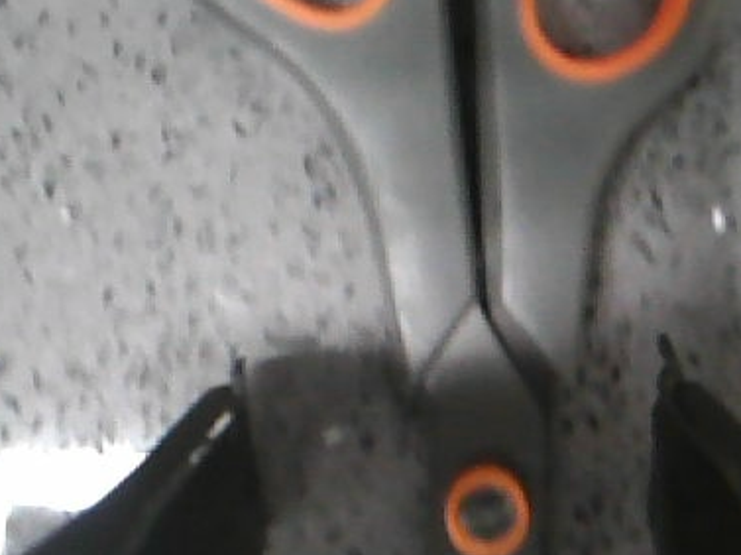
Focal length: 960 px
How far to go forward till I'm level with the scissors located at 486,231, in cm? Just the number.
1.7

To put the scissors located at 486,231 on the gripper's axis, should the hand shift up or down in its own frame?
up

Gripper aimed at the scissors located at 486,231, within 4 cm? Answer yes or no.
Yes.

